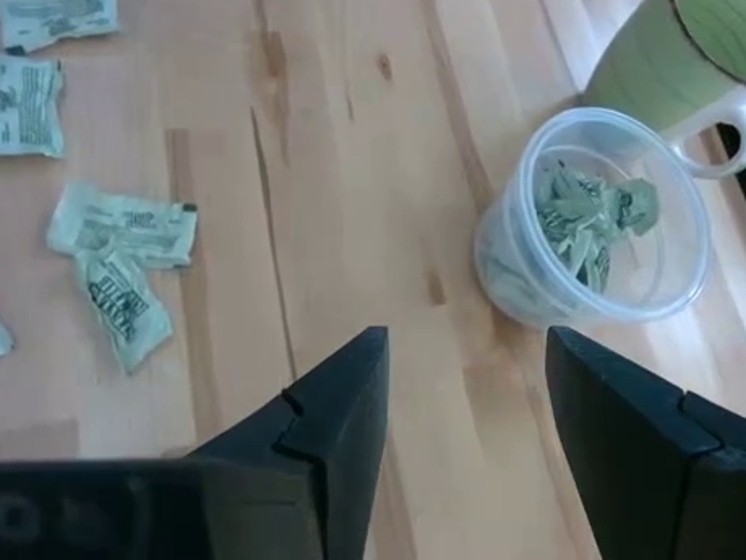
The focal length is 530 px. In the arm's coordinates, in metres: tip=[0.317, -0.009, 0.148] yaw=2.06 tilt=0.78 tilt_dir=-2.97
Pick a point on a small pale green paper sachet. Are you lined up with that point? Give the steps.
Small pale green paper sachet: at (20, 127)
Spot straight below the gripper: (351, 419)
Gap right in the image ≈ -0.163 m
Gap up in the image ≈ 0.121 m
Image right, in the arm's axes = (cos(yaw), sin(yaw)) = (cos(2.06), sin(2.06)) = (-0.470, 0.883)
Image up, in the arm's axes = (-sin(yaw), cos(yaw)) = (-0.883, -0.470)
Move = gap right * image right + gap up * image up = -0.163 * (-0.470, 0.883) + 0.121 * (-0.883, -0.470) = (-0.030, -0.201) m
Goal = tip + move = (0.317, -0.009) + (-0.030, -0.201) = (0.287, -0.210) m
Length of the move = sqrt((-0.030)^2 + (-0.201)^2) = 0.203 m
Lined up (within 0.02 m)? 0.203 >= 0.02, so no
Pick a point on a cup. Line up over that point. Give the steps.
Cup: at (698, 51)
Spot straight below the gripper: (351, 419)
Gap right in the image ≈ 0.155 m
Gap up in the image ≈ 0.182 m
Image right, in the arm's axes = (cos(yaw), sin(yaw)) = (cos(2.06), sin(2.06)) = (-0.470, 0.883)
Image up, in the arm's axes = (-sin(yaw), cos(yaw)) = (-0.883, -0.470)
Move = gap right * image right + gap up * image up = 0.155 * (-0.470, 0.883) + 0.182 * (-0.883, -0.470) = (-0.234, 0.051) m
Goal = tip + move = (0.317, -0.009) + (-0.234, 0.051) = (0.083, 0.042) m
Length of the move = sqrt((-0.234)^2 + 0.051^2) = 0.239 m
Already lined up (within 0.02 m)? 0.239 >= 0.02, so no
